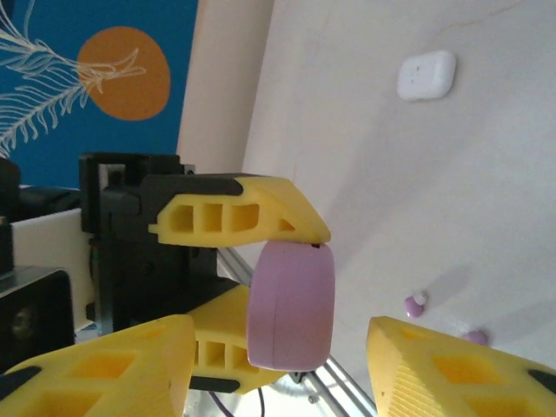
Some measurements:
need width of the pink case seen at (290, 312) 26 mm
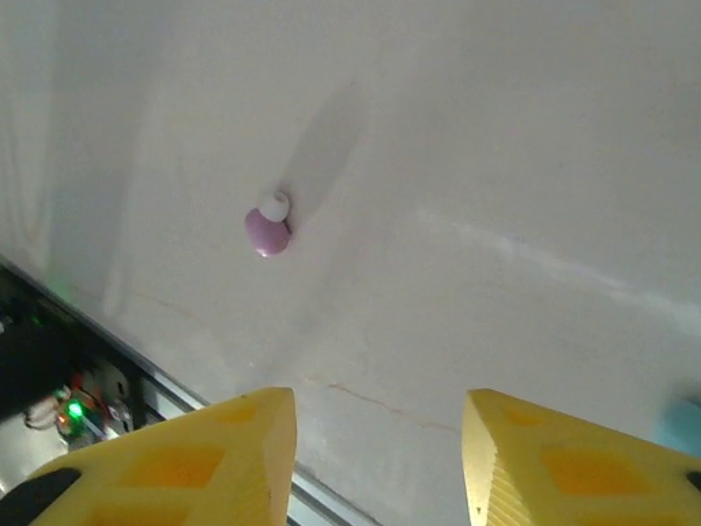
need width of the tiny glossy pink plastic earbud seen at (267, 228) 17 mm
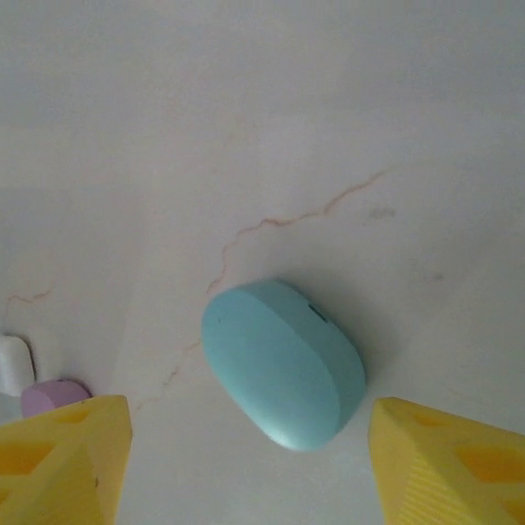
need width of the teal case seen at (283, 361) 57 mm
